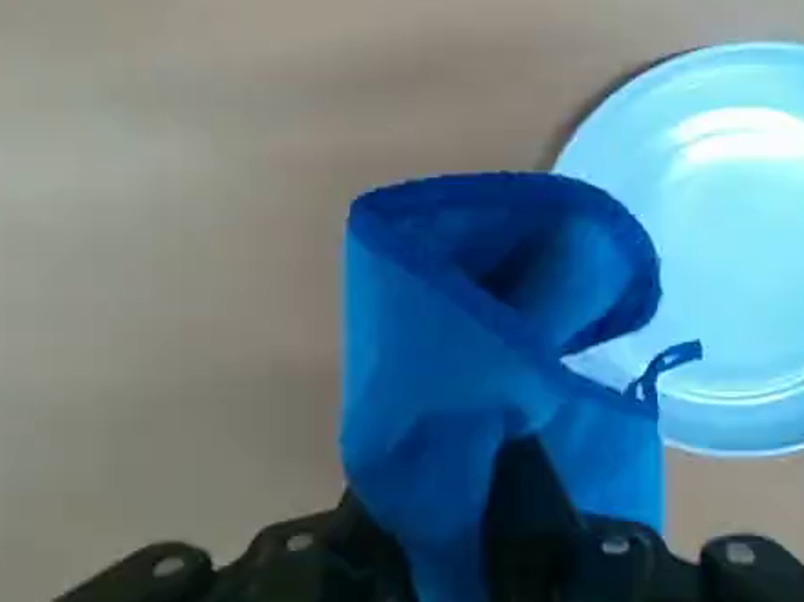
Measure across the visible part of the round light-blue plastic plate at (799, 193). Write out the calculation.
Actual size ≈ 19.5 cm
Opposite edges: (750, 45), (791, 449)
Size in the image = √((791 − 750)² + (449 − 45)²) = 406 px
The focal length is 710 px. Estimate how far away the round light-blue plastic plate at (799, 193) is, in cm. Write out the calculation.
Depth = focal length × actual size / size in the image = 710 × 19.5 / 406 = 34.1 cm
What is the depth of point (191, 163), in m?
0.365
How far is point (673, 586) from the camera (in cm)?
9.8
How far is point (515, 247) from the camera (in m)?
0.150
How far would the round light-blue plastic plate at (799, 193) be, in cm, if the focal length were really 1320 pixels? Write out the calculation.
Depth = focal length × actual size / size in the image = 1320 × 19.5 / 406 = 63.4 cm
